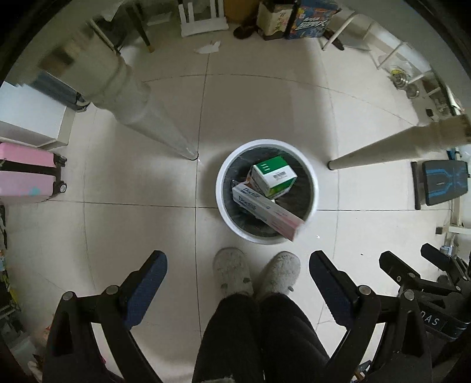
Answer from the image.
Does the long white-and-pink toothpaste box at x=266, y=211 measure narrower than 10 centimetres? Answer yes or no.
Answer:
Yes.
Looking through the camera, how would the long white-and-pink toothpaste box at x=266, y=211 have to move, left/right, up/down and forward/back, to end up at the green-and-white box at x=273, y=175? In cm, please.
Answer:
2.0 centimetres right, then 8.4 centimetres up, then 1.4 centimetres forward.
